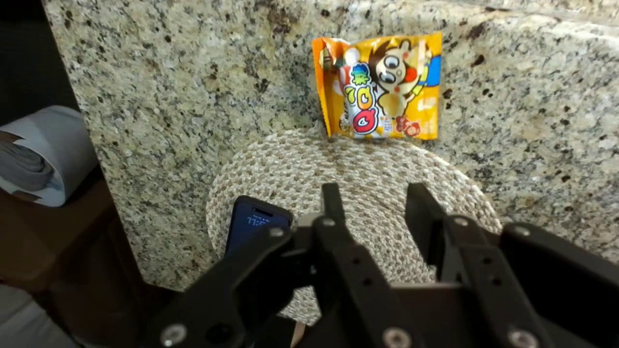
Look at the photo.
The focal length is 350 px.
1. How wide does the hand have to open to take the small flat orange-yellow sachet at [381, 89]?
Approximately 10.5 cm
2. Distance of the round beige woven mat at [285, 164] relative to the small flat orange-yellow sachet at [381, 89]?
Approximately 14.6 cm
